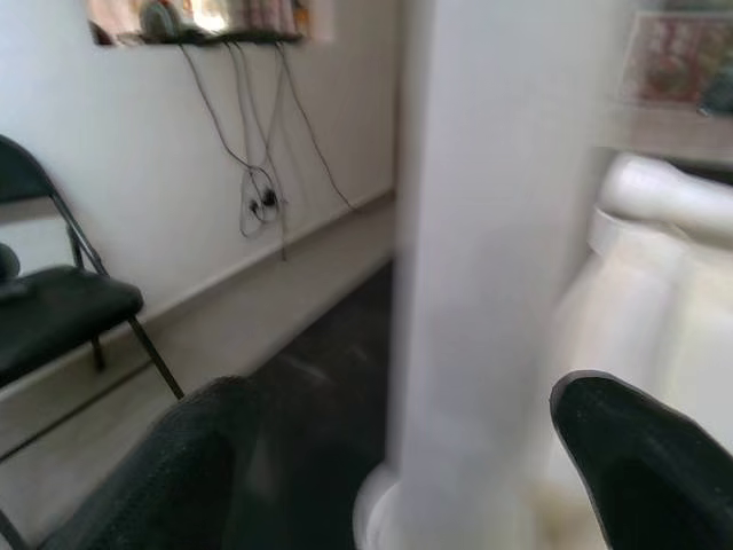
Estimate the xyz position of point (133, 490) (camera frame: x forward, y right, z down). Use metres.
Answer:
(0.063, -0.032, 0.030)

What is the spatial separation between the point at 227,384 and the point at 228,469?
0.016 metres

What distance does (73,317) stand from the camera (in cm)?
85.0

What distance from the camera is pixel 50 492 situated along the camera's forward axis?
0.876 m

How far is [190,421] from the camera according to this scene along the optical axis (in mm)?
75

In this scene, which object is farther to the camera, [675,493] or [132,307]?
[132,307]

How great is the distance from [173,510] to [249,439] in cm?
2.2

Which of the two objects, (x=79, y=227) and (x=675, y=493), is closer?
(x=675, y=493)

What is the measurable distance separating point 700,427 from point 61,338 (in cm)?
98.6

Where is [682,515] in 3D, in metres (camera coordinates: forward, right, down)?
(0.066, 0.044, 0.035)

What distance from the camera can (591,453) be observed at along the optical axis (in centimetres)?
8.3

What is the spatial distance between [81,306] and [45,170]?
365 mm

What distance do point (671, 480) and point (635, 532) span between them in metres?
0.011

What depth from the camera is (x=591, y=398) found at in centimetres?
8.7

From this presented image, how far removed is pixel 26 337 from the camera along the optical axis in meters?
0.815

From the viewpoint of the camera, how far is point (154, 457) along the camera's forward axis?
0.068 metres

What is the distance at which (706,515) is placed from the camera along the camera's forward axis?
2.50 inches

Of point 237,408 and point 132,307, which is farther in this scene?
point 132,307

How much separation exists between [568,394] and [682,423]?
2.0cm

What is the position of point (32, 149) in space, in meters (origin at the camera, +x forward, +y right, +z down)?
(0.984, -0.724, -0.251)

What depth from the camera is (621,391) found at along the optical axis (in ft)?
0.279
